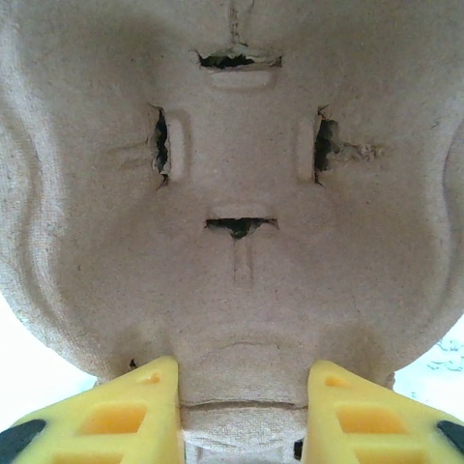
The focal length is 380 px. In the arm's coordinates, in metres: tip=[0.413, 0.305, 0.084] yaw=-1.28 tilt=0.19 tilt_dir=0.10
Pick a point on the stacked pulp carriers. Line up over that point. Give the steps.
Stacked pulp carriers: at (241, 193)
Going straight down, the gripper lands at: (242, 382)
Offset right in the image ≈ 0.000 m
Offset up in the image ≈ 0.042 m
Image right, in the arm's axes = (cos(yaw), sin(yaw)) = (cos(-1.28), sin(-1.28)) = (0.287, -0.958)
Image up, in the arm's axes = (-sin(yaw), cos(yaw)) = (0.958, 0.287)
Move = offset right * image right + offset up * image up = 0.000 * (0.287, -0.958) + 0.042 * (0.958, 0.287) = (0.040, 0.012) m
New position = tip + move = (0.413, 0.305) + (0.040, 0.012) = (0.453, 0.317) m
Distance to move = sqrt(0.040^2 + 0.012^2) = 0.042 m
Lined up to begin with (within 0.02 m)? 0.042 >= 0.02, so no
